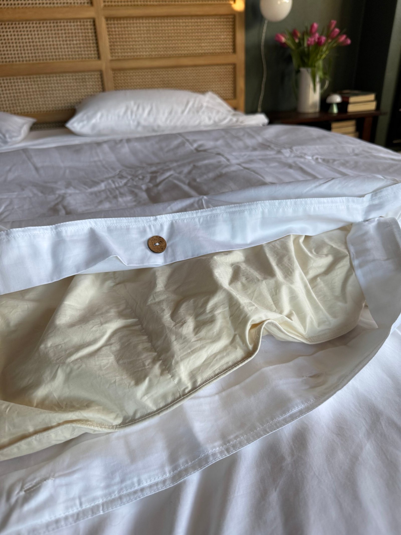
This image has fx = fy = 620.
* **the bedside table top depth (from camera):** 257 cm
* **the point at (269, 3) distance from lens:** 240 cm
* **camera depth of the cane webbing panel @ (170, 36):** 245 cm
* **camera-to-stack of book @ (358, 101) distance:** 263 cm
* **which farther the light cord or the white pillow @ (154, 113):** the light cord
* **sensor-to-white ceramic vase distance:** 261 cm
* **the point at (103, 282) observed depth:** 136 cm
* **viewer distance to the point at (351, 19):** 275 cm
